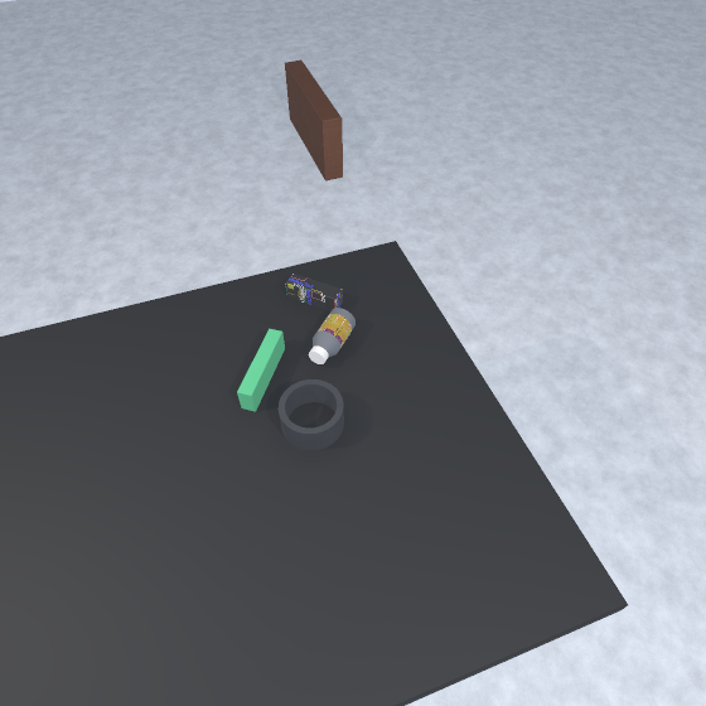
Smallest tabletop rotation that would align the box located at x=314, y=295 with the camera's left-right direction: 24 deg
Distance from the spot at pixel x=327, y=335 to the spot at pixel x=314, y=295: 5 inches
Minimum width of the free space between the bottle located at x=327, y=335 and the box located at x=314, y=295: 1 inch
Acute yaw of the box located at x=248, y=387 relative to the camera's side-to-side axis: 74 deg
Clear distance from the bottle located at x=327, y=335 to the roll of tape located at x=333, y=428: 2 inches
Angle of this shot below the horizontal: 51 deg
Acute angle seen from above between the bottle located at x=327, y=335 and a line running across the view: 64 deg
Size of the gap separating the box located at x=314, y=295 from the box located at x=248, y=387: 4 inches
